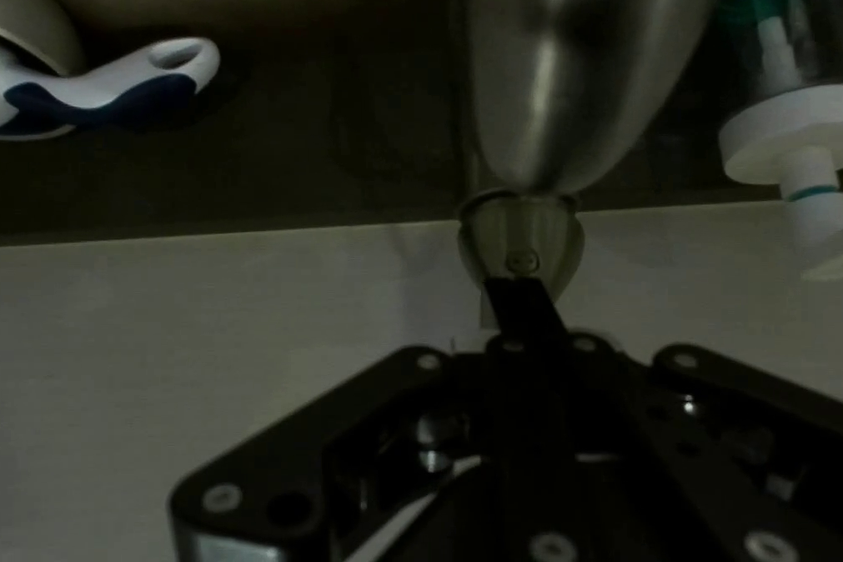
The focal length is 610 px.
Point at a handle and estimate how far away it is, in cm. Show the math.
Location: (143, 85)
Edge pixels: (12, 106), (217, 71)
Span in pixels = sqrt((217 - 12)**2 + (106 - 71)**2) = 208 px
Actual span ~ 10.5 cm
Depth = focal length * actual span / span in pixels = 610 * 10.5 / 208 = 30.8 cm
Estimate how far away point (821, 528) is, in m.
0.073
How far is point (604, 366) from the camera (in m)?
0.121
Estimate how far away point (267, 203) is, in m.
0.367
